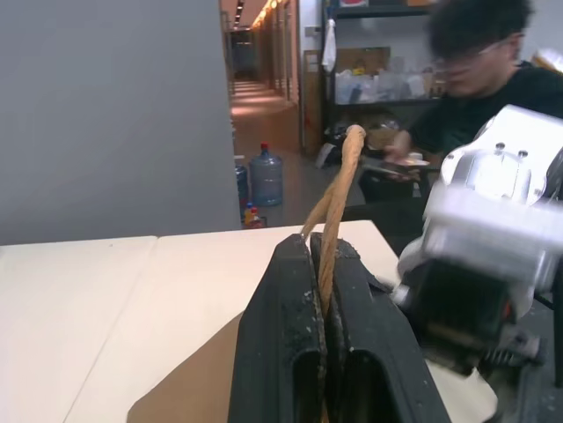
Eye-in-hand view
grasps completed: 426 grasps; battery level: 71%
> Which is closer to where the photo was taken from, the point at column 123, row 320 or the point at column 500, row 59? Answer in JSON.
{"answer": "point at column 123, row 320"}
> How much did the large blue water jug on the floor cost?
I can't tell the jug's price from a photo.
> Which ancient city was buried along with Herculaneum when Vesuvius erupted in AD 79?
Pompeii
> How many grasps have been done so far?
426 grasps have been completed so far.
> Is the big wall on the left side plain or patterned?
plain grey
> The point at column 451, row 255 or the person near column 479, row 79: which one is farther away from the camera? Answer in JSON.
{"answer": "person near column 479, row 79"}
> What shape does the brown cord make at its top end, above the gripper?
a narrow bent loop
